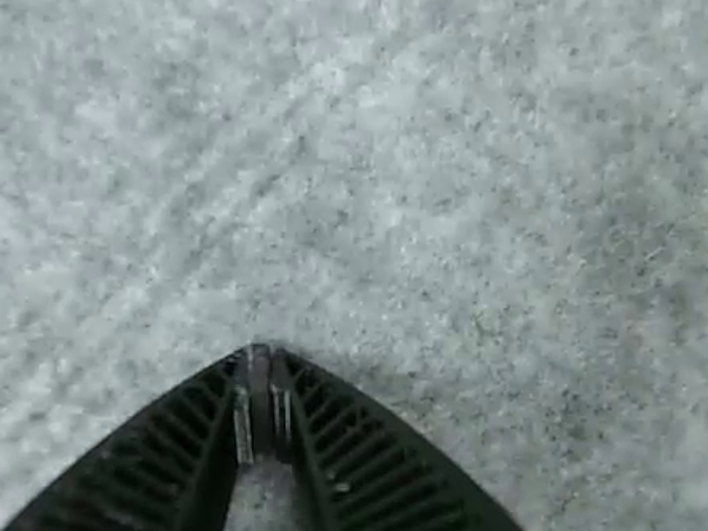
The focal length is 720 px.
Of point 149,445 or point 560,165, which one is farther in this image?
point 560,165

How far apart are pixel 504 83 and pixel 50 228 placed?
0.077m

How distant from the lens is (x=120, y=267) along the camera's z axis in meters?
0.114

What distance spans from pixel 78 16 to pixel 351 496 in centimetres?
8.1

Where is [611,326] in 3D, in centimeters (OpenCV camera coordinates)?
(4.4, 1.0, 12.8)

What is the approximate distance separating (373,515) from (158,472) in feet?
0.096

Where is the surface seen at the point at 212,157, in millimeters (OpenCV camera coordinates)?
(-23, -17, 115)

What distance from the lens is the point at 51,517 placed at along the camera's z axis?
86 millimetres

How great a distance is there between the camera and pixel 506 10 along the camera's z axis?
11.9 centimetres

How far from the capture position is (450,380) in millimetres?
125

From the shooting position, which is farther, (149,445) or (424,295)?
(424,295)

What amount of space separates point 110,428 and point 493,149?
7.8cm

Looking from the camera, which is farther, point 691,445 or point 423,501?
point 691,445

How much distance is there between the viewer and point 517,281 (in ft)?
0.410

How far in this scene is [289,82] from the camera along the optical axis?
0.379 ft

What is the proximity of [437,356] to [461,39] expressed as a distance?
0.172 ft

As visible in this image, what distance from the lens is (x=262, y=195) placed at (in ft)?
0.383

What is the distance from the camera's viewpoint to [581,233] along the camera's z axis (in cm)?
12.6

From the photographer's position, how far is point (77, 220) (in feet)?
0.368

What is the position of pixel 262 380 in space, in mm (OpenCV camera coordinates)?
(-15, 19, 117)
